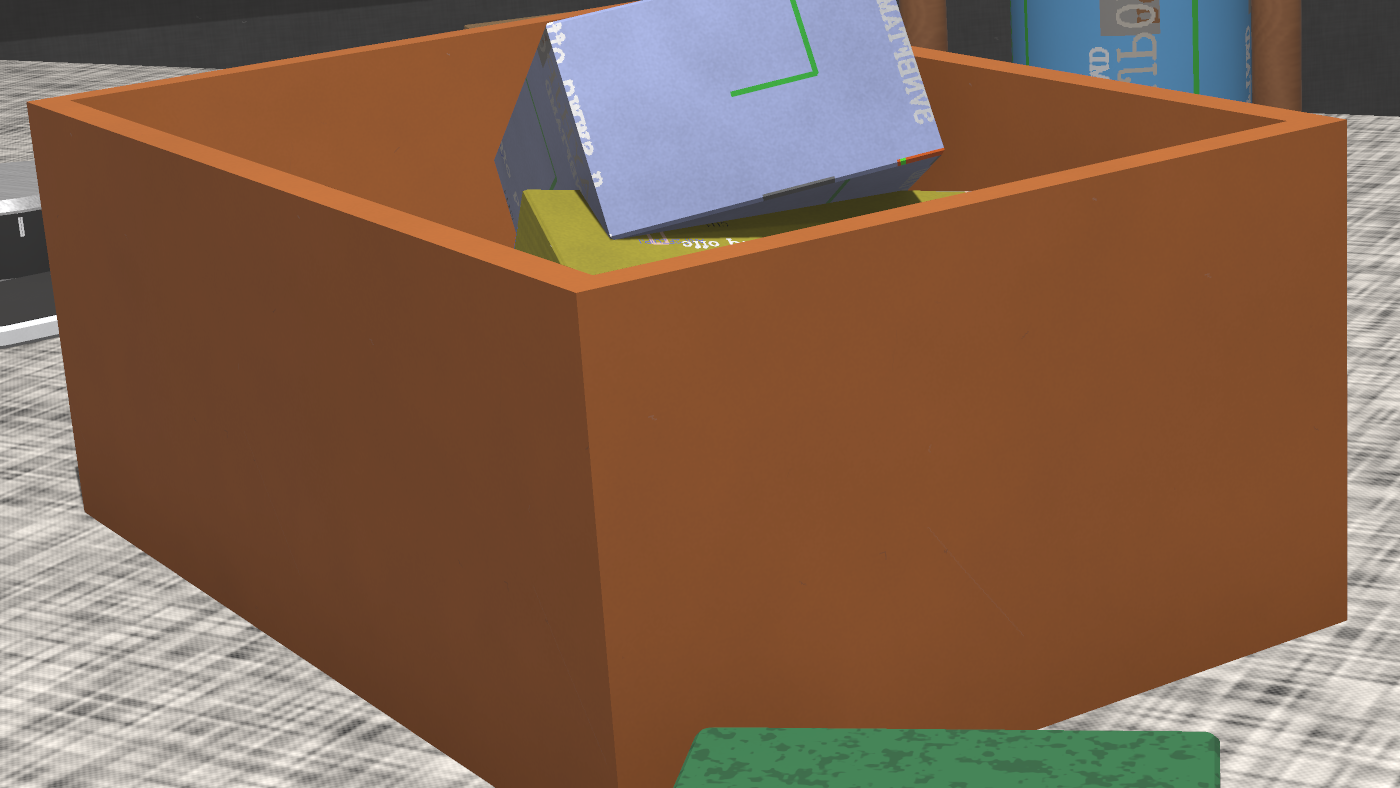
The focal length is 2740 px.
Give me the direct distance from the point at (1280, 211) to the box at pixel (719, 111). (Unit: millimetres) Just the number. 129
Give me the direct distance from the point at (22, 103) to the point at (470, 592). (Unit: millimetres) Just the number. 959
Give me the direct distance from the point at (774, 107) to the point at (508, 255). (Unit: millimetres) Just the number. 112
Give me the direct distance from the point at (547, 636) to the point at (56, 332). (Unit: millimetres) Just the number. 479
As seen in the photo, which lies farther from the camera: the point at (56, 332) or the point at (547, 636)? point at (56, 332)
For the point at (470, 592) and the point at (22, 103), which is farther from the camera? point at (22, 103)
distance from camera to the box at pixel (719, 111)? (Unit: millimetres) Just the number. 631
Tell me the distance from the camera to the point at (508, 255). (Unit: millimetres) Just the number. 543
